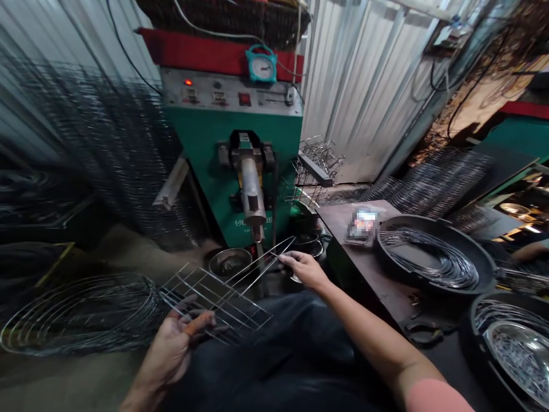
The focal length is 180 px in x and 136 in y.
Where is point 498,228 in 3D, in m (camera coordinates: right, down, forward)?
(1.678, 0.226, 1.096)

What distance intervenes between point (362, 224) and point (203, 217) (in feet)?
2.835

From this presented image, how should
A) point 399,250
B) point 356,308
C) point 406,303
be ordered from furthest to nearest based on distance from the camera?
point 399,250 > point 406,303 > point 356,308

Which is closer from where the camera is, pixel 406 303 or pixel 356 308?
pixel 356 308

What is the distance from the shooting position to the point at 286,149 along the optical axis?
0.590 m

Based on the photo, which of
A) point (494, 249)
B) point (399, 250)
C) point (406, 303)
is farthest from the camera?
point (494, 249)

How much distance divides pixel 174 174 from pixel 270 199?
0.344m

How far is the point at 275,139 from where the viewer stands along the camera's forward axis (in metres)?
0.572

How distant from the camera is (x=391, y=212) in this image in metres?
0.827

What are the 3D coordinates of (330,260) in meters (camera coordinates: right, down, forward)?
(0.325, 0.426, 1.007)

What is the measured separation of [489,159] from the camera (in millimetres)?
956

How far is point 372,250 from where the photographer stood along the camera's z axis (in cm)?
63.0

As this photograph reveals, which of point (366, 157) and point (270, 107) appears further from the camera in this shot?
point (366, 157)

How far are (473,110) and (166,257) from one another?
9.698 ft

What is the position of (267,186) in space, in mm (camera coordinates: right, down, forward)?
(-25, -104, 741)

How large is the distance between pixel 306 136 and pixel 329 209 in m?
0.756

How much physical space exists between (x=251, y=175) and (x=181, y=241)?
3.100 feet

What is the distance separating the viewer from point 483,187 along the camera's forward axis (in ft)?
3.467

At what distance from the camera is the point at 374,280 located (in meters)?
0.541

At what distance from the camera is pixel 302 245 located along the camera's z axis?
1.076 meters

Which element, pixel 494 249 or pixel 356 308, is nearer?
pixel 356 308

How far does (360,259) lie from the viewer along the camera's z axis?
0.602 m

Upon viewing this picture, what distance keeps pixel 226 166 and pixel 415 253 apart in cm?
79.4
